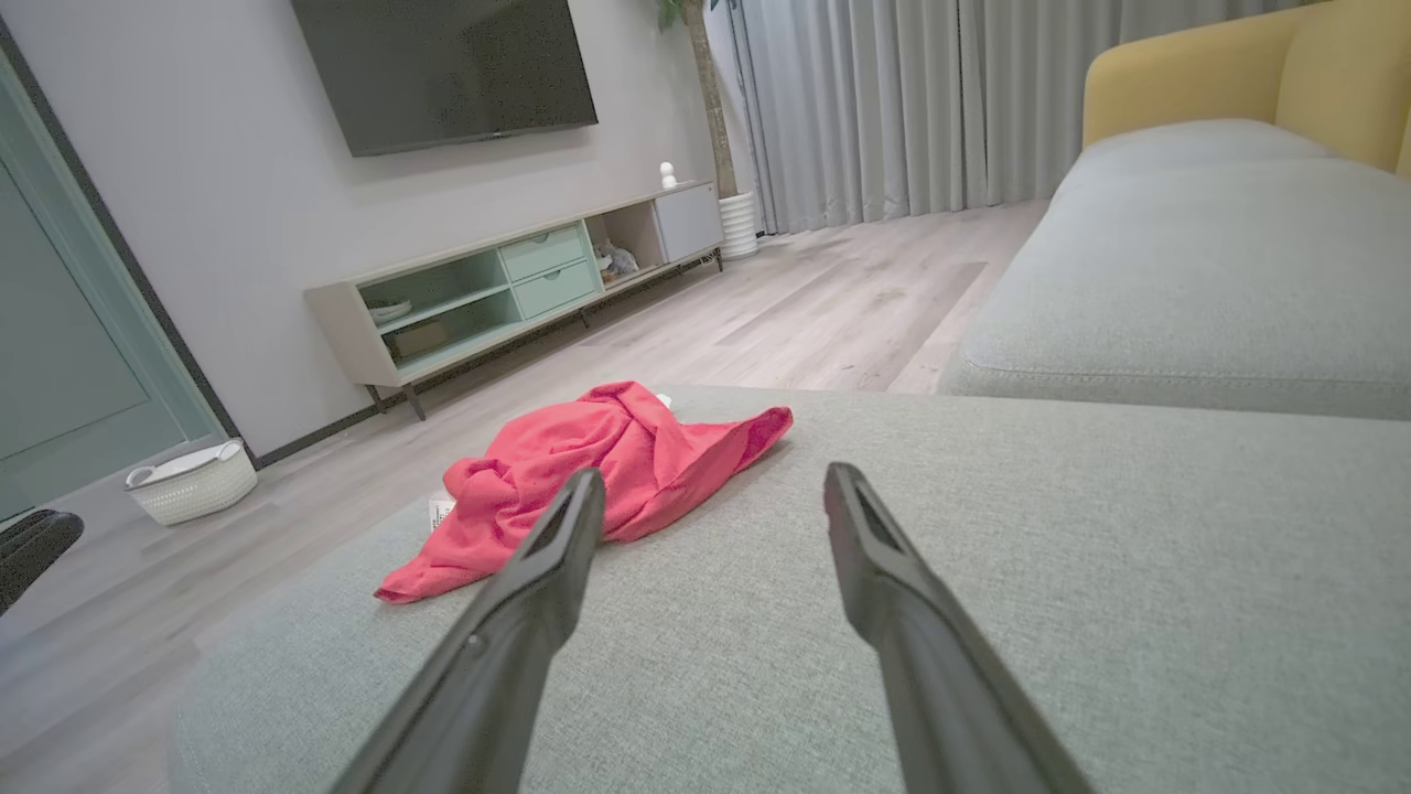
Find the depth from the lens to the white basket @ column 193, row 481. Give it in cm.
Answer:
154.0 cm
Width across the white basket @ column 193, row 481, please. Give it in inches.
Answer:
7.8 in
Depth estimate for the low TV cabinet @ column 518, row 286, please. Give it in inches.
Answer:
84.2 in
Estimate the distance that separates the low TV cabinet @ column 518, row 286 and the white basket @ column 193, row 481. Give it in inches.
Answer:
47.6 in
